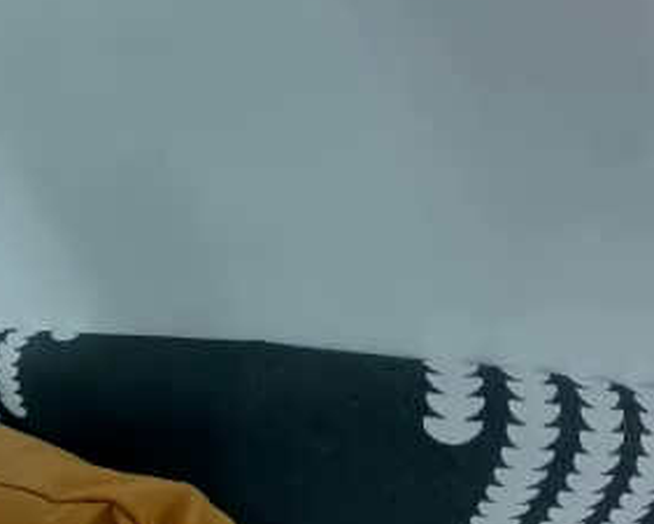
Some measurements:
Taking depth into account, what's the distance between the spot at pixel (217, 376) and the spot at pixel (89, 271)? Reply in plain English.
About 166 millimetres apart.

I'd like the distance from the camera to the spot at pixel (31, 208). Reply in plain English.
Estimated at 268 millimetres.

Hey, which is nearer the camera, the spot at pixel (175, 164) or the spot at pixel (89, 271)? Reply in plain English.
It's the spot at pixel (175, 164).

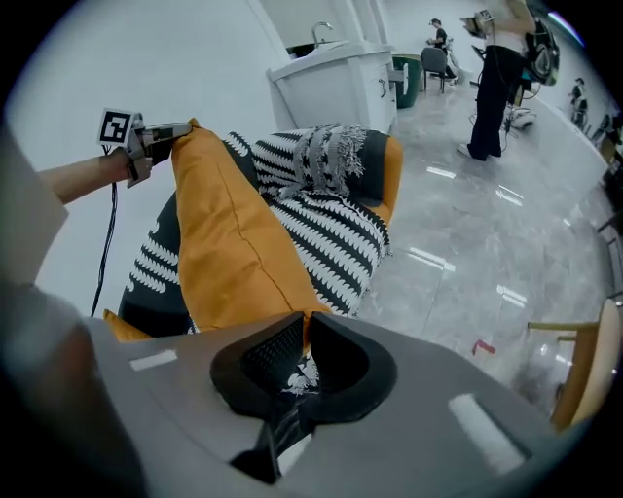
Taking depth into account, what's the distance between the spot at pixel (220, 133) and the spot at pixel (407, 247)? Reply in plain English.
About 1044 millimetres apart.

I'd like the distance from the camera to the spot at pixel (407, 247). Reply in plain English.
Estimated at 680 millimetres.

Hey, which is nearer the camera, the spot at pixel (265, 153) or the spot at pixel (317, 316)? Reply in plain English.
It's the spot at pixel (317, 316).

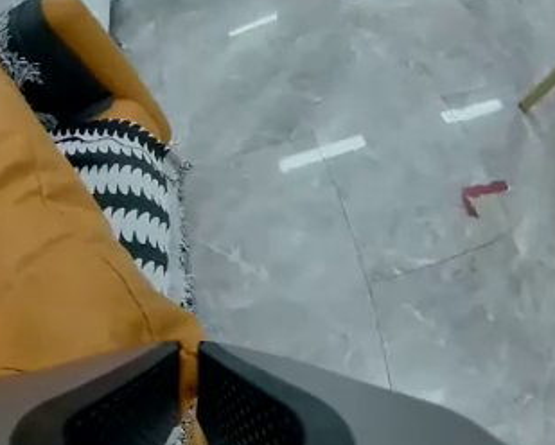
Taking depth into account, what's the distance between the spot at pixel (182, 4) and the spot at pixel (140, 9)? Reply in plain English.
About 252 millimetres apart.

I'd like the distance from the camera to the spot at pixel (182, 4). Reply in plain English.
Estimated at 998 millimetres.

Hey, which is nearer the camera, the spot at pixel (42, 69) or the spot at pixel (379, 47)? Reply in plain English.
It's the spot at pixel (42, 69).

